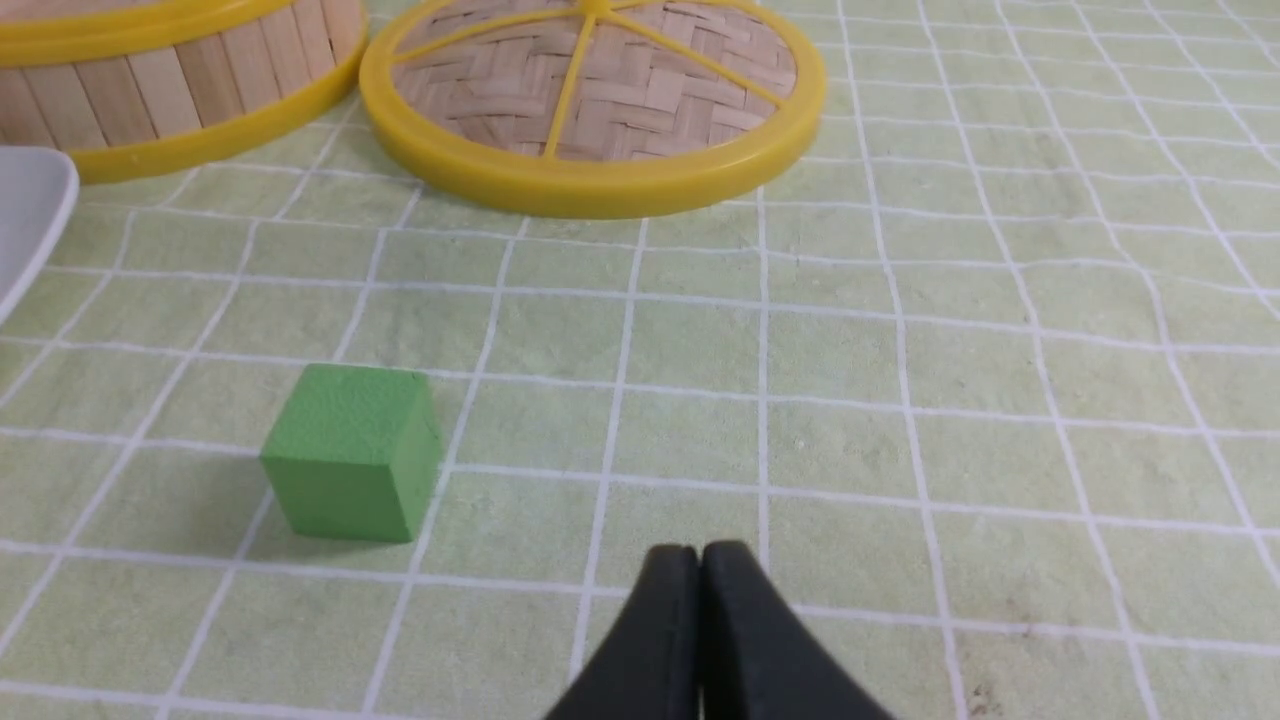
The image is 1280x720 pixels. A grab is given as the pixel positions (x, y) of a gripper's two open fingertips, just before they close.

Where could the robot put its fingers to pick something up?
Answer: [[240, 463], [492, 491]]

